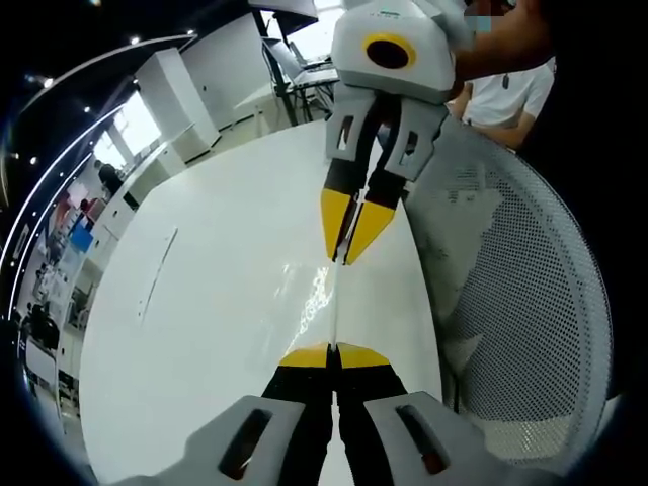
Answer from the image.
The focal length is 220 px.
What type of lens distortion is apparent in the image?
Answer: Strong fisheye distortion.
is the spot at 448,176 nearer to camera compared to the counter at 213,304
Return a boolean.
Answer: true
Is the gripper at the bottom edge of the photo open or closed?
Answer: Closed.
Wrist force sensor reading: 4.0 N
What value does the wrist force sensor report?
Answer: 4.0 N.
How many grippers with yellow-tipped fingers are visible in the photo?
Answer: There are two grippers with yellow-tipped fingers.
